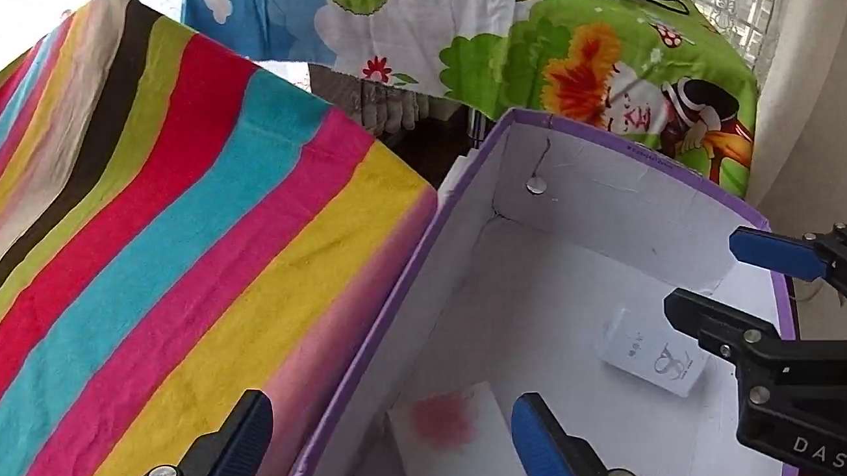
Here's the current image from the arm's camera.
(1) how wide is the pink stain, more than 57 mm?
Solution: No
(2) In this picture, how far from the camera is the pink stain, in millimetres?
Solution: About 222 mm
(3) What's the depth of the purple-rimmed cardboard bin in this frame, in millimetres?
Solution: About 316 mm
(4) Could you tell me how far apart the pink stain near <445, 419> and the purple-rimmed cardboard bin near <510, 289> really are, in millimetres?
Solution: About 137 mm
